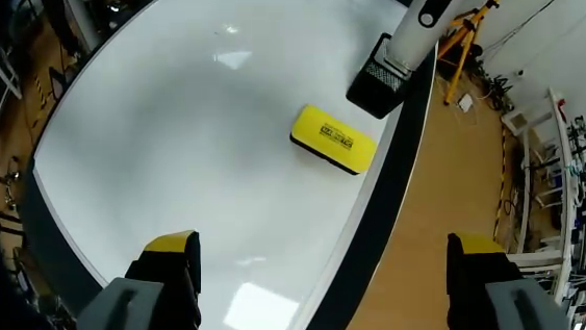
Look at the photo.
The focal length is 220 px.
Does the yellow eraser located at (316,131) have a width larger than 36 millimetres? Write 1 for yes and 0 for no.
1
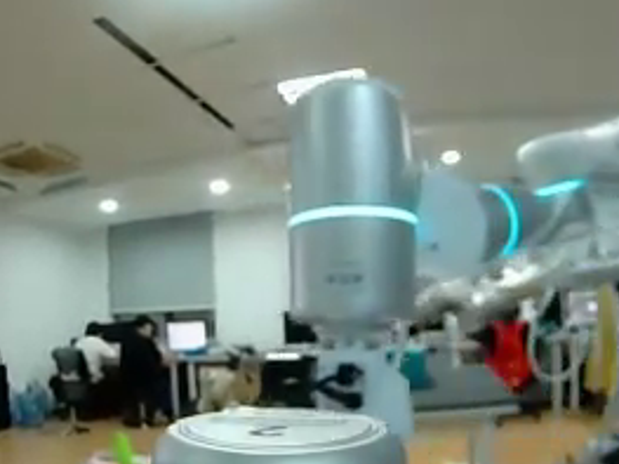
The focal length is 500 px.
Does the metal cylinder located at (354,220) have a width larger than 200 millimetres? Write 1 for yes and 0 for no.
0
